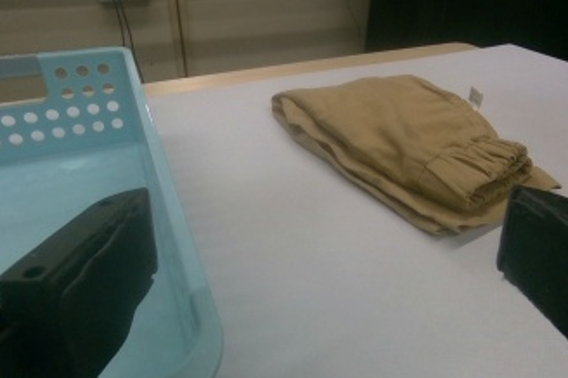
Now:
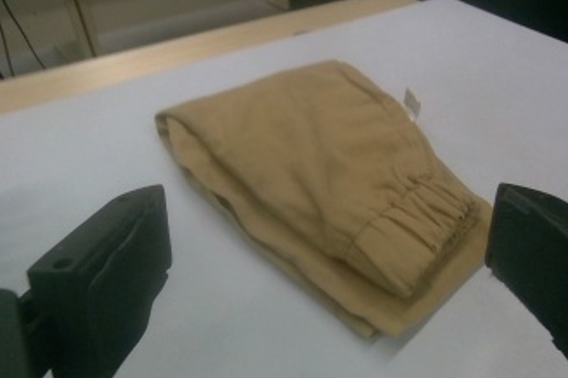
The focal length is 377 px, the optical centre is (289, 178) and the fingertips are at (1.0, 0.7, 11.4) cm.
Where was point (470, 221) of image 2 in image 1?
[519, 164]
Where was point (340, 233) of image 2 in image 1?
[415, 161]
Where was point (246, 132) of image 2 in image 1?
[343, 106]
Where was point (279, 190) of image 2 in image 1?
[367, 141]
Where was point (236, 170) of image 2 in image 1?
[334, 128]
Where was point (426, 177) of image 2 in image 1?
[486, 137]
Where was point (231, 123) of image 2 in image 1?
[331, 101]
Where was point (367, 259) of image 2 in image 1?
[436, 177]
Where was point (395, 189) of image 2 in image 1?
[459, 146]
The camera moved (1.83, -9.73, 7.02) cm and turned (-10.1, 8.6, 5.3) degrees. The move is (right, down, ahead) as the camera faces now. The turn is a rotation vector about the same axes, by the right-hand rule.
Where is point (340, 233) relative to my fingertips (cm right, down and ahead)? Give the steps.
Match in image 1: (415, 161)
Lens distortion: small
With the camera's turn undone = (415, 161) rotated by (10.1, -8.6, -5.3) degrees = (352, 86)
Parallax in y = 86 − 233 = -147 px
Pixels from centre = 86 − 178 = -92 px
Depth = (focal length × move down − pixels from centre × move ahead) / parallax = (377 × (-9.73) − (-92) × 7.02) / (-147) = (-3668.21 − (-645.84)) / (-147) = -3022.37 / (-147) = 20.6 cm
Right of the camera = (x − centre x) × depth / focal length = (340 − 289) × 20.6 / 377 = 2.8 cm
Down from the camera = (y − centre y) × depth / focal length = (233 − 178) × 20.6 / 377 = 3.0 cm
From the fingertips = (right, down, depth) − fingertips = (2.8, 3.0, 20.6) − (1.0, 0.7, 11.4) = (1.8, 2.3, 9.2) cm
Between the fingers? no
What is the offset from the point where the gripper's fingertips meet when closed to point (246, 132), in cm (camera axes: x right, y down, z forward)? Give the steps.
Match in image 1: (343, 106)
Lens distortion: small
With the camera's turn undone = (343, 106) rotated by (10.1, -8.6, -5.3) degrees = (277, 33)
Parallax in y = 33 − 132 = -99 px
Pixels from centre = 33 − 178 = -145 px
Depth = (focal length × move down − pixels from centre × move ahead) / parallax = (377 × (-9.73) − (-145) × 7.02) / (-99) = (-3668.21 − (-1017.9)) / (-99) = -2650.31 / (-99) = 26.8 cm
Right of the camera = (x − centre x) × depth / focal length = (246 − 289) × 26.8 / 377 = -3.1 cm
Down from the camera = (y − centre y) × depth / focal length = (132 − 178) × 26.8 / 377 = -3.3 cm
From the fingertips = (right, down, depth) − fingertips = (-3.1, -3.3, 26.8) − (1.0, 0.7, 11.4) = (-4.1, -4.0, 15.4) cm
Between the fingers? no
